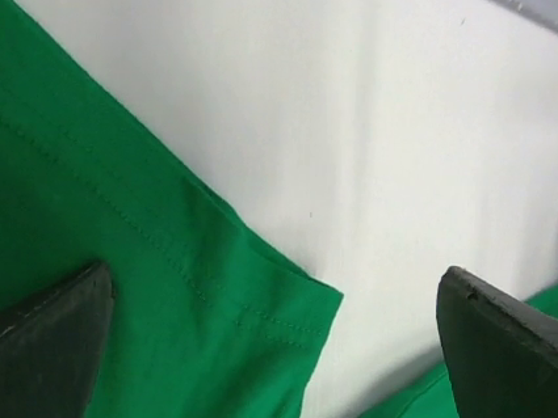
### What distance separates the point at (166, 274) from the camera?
Approx. 16.2 cm

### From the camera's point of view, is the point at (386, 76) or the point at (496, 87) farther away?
The point at (496, 87)

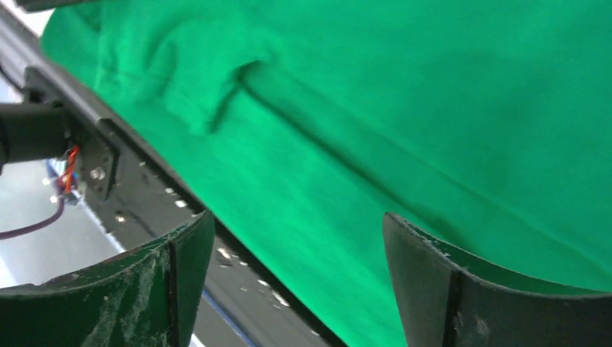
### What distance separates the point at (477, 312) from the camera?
Approx. 7.0 cm

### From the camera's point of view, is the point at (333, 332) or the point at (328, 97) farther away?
The point at (333, 332)

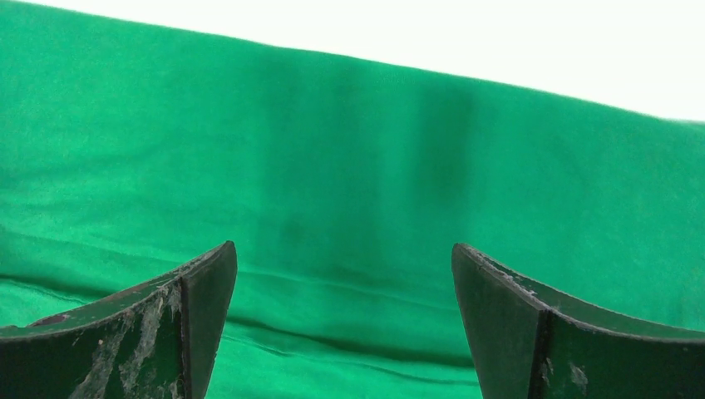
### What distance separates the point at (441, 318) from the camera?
Approx. 17.9 cm

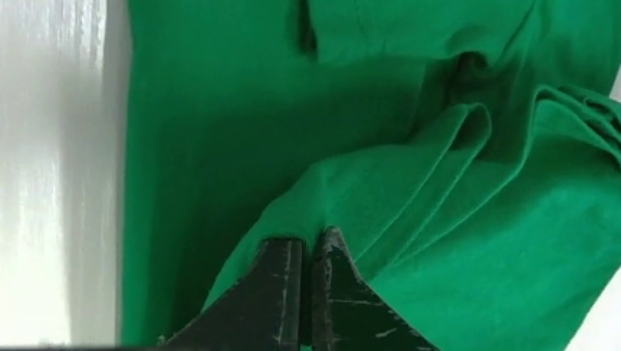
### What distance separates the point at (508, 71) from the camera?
Approx. 23.0 cm

